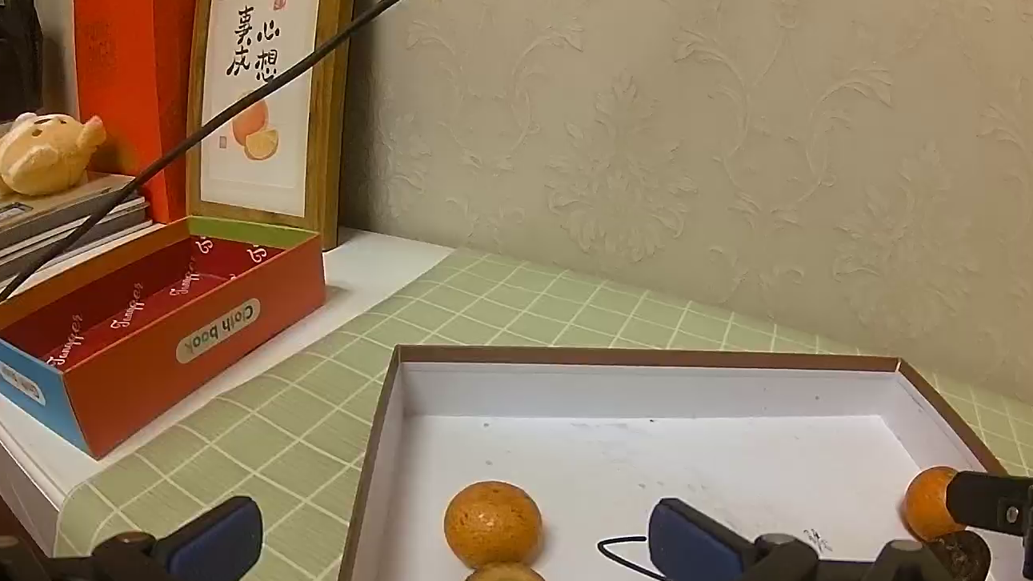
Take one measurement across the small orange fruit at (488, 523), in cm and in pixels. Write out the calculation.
Real span ≈ 3.9 cm
Opposite edges: (444, 529), (541, 518)
Apparent span = √((541 - 444)² + (529 - 518)²) = 98 px
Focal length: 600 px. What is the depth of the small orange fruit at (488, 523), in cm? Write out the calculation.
Distance from the camera = focal length · real span / apparent span = 600 · 3.9 / 98 = 23.9 cm
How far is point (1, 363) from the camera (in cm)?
31.3
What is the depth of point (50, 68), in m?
0.90
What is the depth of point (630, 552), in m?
0.25
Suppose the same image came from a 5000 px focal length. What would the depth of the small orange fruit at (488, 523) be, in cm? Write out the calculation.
Distance from the camera = focal length · real span / apparent span = 5000 · 3.9 / 98 = 199.0 cm
